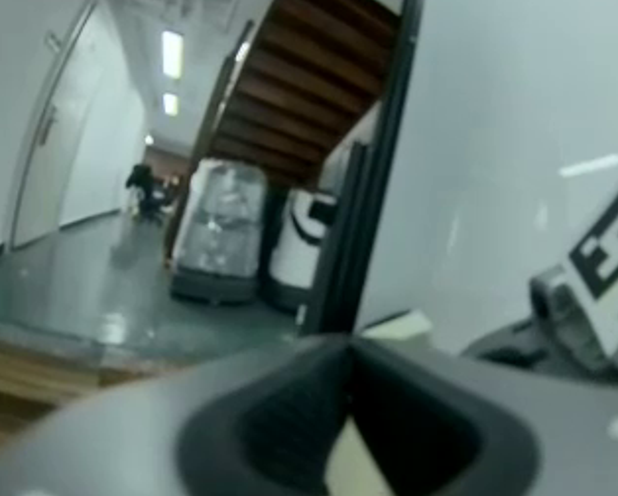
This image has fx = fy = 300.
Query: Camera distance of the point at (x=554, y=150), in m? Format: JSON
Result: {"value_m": 0.270}
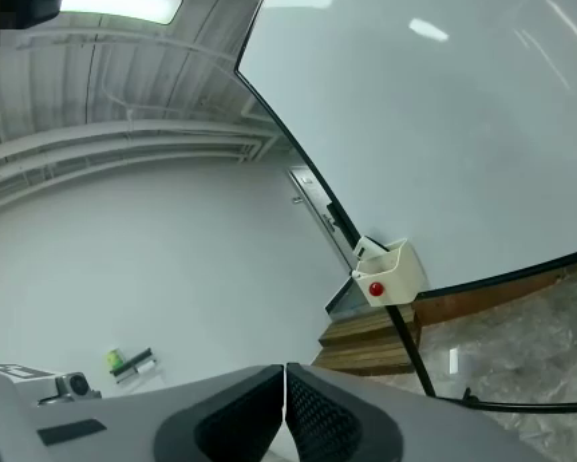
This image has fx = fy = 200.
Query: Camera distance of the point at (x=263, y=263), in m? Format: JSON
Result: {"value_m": 2.089}
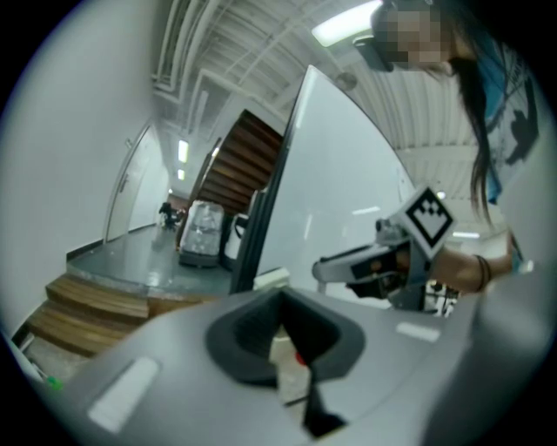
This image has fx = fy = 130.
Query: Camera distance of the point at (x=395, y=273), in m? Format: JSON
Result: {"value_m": 0.124}
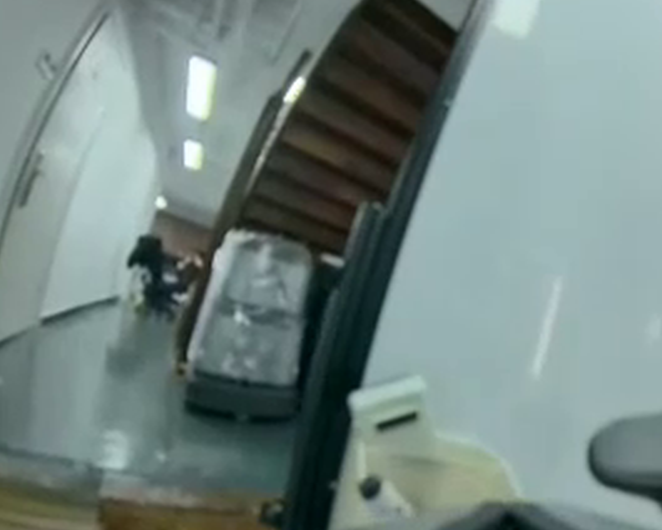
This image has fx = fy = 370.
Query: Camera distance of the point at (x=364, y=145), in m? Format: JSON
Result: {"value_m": 2.882}
